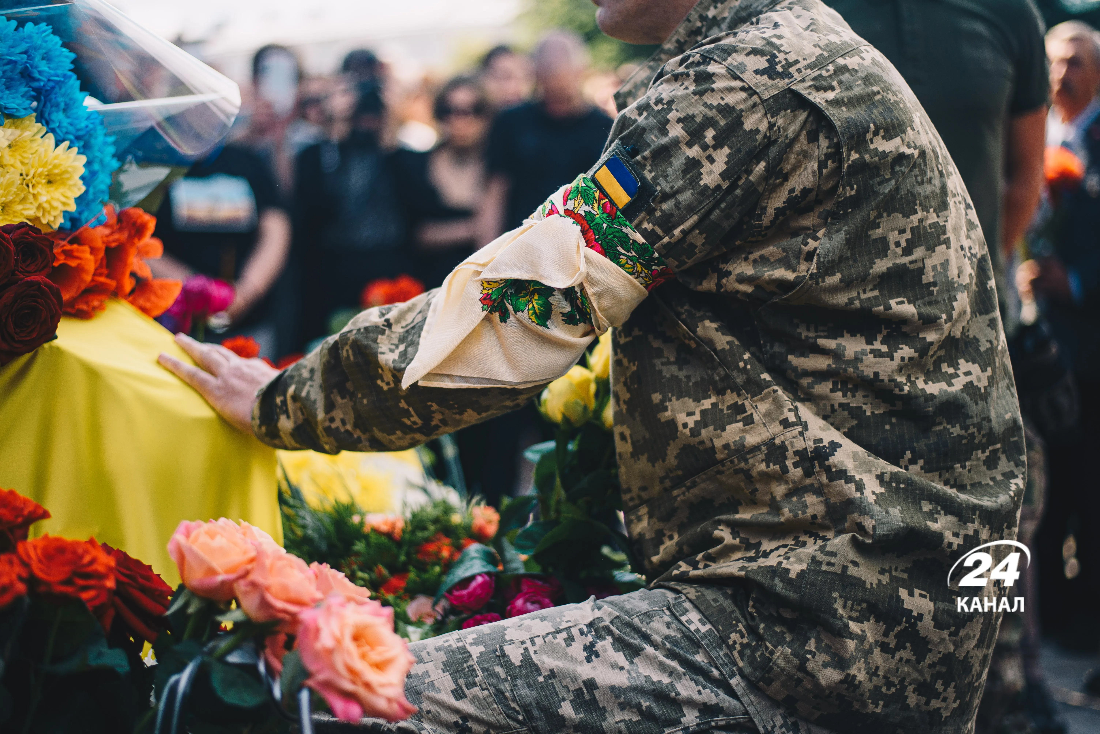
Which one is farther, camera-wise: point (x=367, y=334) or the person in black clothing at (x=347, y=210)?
The person in black clothing at (x=347, y=210)
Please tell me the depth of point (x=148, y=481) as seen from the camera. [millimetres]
About 1863 mm
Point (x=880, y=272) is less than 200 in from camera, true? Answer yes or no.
Yes
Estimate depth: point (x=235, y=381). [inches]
About 77.3 in
